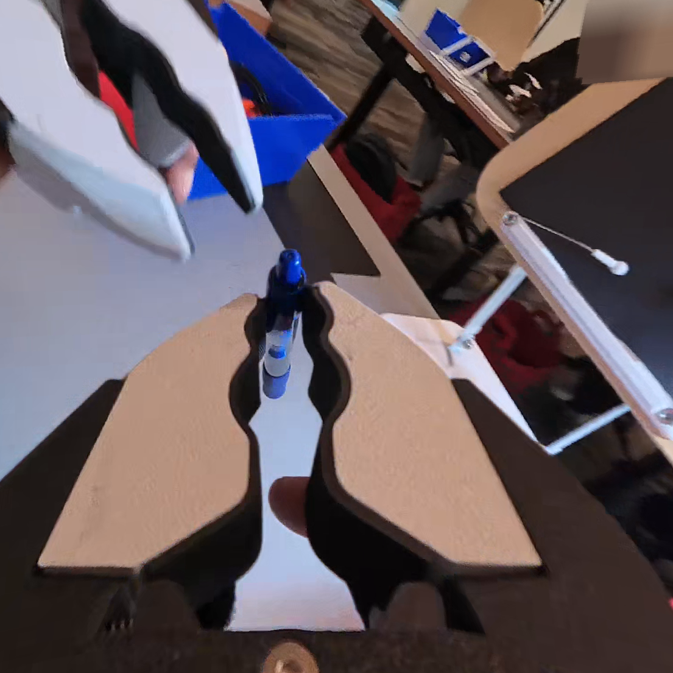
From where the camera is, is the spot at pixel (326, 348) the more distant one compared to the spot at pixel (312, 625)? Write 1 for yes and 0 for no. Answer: 0
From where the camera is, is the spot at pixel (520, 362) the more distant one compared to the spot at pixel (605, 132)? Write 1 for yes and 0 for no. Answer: 1
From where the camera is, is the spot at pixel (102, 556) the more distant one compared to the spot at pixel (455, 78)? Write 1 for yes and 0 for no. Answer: 0
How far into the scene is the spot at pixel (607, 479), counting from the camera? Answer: about 128.1 cm
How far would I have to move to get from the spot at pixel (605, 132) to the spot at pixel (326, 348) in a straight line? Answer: about 43.6 cm
